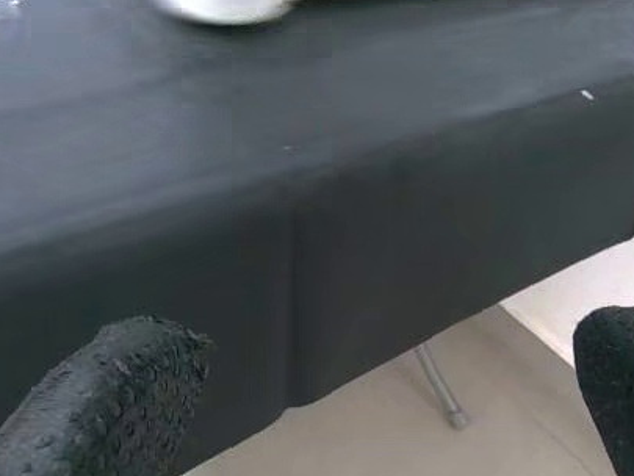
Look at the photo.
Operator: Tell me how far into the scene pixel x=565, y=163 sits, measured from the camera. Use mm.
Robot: Approximately 323 mm
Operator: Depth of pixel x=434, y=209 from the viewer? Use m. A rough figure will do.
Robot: Approximately 0.28 m
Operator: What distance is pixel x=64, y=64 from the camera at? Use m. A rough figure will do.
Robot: Approximately 0.27 m
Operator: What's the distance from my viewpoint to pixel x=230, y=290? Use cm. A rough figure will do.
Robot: Approximately 23 cm
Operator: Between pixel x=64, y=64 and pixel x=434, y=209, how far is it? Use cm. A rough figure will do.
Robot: Approximately 16 cm
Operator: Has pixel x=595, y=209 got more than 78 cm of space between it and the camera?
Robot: No
